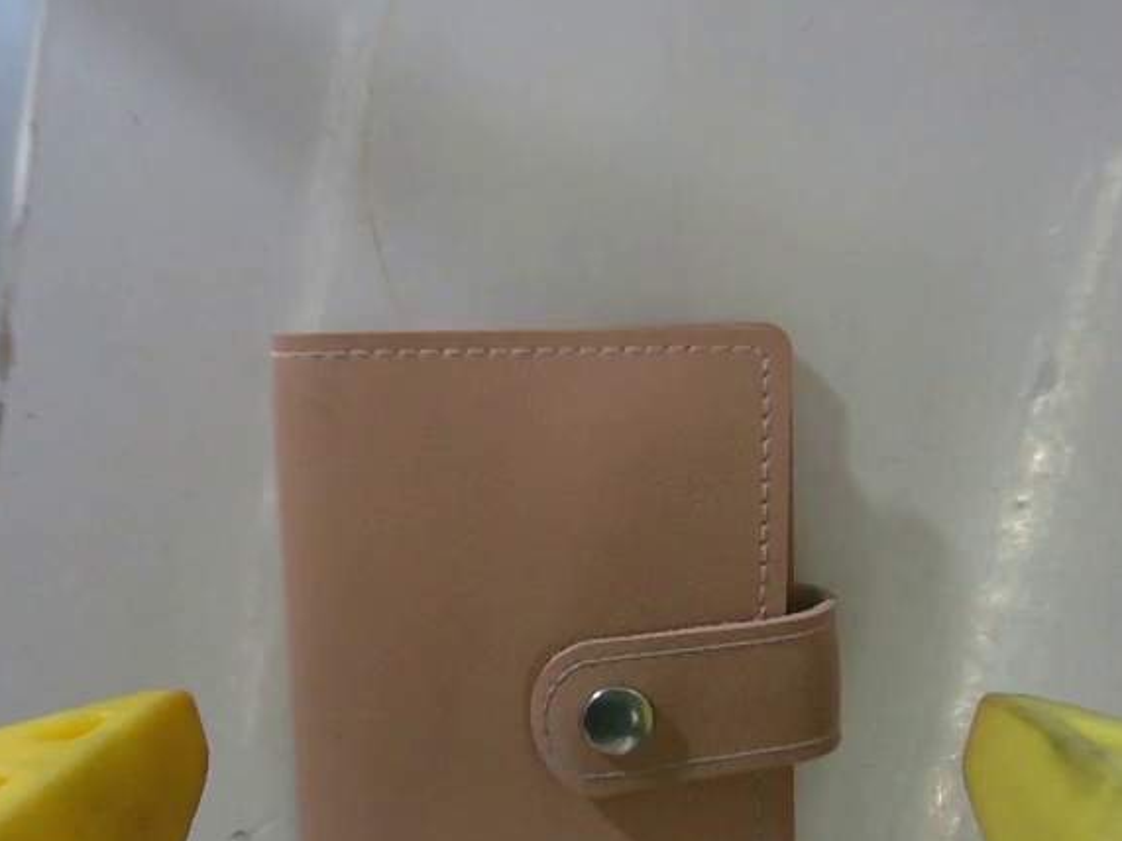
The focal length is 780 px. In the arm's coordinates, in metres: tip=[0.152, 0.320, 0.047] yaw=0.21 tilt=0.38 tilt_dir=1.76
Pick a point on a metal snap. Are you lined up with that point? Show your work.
Metal snap: at (617, 722)
Going straight down, the gripper lands at: (584, 706)
Error right in the image ≈ 0.005 m
Error up in the image ≈ -0.002 m
Image right, in the arm's axes = (cos(yaw), sin(yaw)) = (cos(0.21), sin(0.21)) = (0.978, 0.208)
Image up, in the arm's axes = (-sin(yaw), cos(yaw)) = (-0.208, 0.978)
Move = error right × image right + error up × image up = 0.005 × (0.978, 0.208) + (-0.002) × (-0.208, 0.978) = (0.005, -0.001) m
Goal = tip + move = (0.152, 0.320) + (0.005, -0.001) = (0.157, 0.319) m
Length of the move = √(0.005² + (-0.001)²) = 0.005 m
Lined up (within 0.02 m)? 0.005 < 0.02, so yes
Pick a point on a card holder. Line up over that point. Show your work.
Card holder: at (519, 555)
Going straight down, the gripper lands at: (584, 706)
Error right in the image ≈ -0.008 m
Error up in the image ≈ 0.019 m
Image right, in the arm's axes = (cos(yaw), sin(yaw)) = (cos(0.21), sin(0.21)) = (0.978, 0.208)
Image up, in the arm's axes = (-sin(yaw), cos(yaw)) = (-0.208, 0.978)
Move = error right × image right + error up × image up = -0.008 × (0.978, 0.208) + 0.019 × (-0.208, 0.978) = (-0.012, 0.017) m
Goal = tip + move = (0.152, 0.320) + (-0.012, 0.017) = (0.140, 0.337) m
Length of the move = √((-0.012)² + 0.017²) = 0.021 m
Lined up already (within 0.02 m)? 0.021 ≥ 0.02, so no
